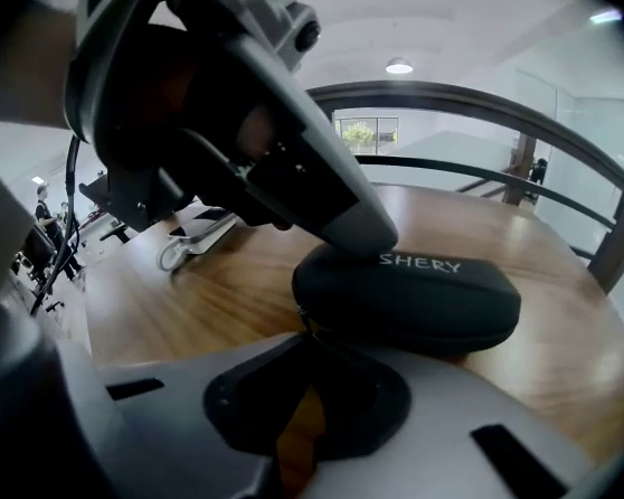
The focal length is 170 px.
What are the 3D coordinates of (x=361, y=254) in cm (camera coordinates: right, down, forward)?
(3.0, 0.3, 9.9)

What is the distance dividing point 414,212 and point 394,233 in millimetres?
230

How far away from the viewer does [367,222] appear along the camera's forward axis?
8.0cm

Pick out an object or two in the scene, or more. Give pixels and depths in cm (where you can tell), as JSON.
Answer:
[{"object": "case", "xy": [417, 294], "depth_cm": 7.4}, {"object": "white cable", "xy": [190, 242]}]

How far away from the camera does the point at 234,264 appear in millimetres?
196

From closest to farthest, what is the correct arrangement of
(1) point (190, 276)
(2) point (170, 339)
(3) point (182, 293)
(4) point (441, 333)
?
(4) point (441, 333) → (2) point (170, 339) → (3) point (182, 293) → (1) point (190, 276)

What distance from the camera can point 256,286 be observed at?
0.163 metres

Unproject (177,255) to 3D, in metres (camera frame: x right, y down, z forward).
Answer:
(-0.191, 0.008, 0.201)

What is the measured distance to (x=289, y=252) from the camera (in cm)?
20.7

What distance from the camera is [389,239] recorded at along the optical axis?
9.4 cm

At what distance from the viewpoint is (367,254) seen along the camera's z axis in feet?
0.329

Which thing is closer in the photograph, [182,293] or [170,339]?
[170,339]

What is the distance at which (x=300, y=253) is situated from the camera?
0.204 metres

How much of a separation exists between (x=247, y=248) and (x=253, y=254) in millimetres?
19

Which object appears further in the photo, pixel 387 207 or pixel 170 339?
pixel 387 207

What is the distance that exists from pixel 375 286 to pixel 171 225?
1.580 feet

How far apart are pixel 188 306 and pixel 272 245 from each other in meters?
0.125

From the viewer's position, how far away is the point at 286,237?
0.238m
